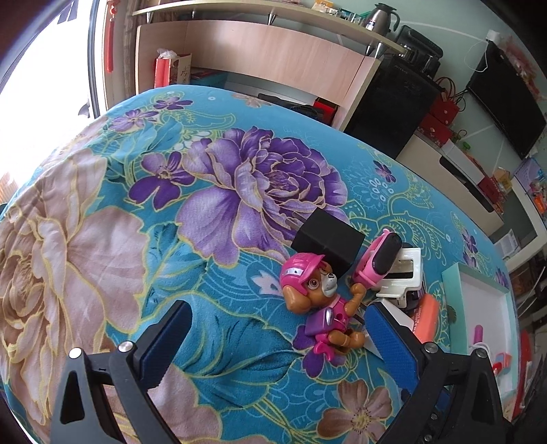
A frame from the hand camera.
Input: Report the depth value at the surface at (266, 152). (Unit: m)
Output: 0.241 meters
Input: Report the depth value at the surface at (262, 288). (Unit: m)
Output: 0.151 meters
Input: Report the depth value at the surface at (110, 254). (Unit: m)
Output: 0.127 meters
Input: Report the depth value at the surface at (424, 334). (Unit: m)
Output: 0.128 meters
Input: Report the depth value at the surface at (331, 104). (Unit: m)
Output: 1.144 meters
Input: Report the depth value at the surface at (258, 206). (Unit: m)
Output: 0.192 meters
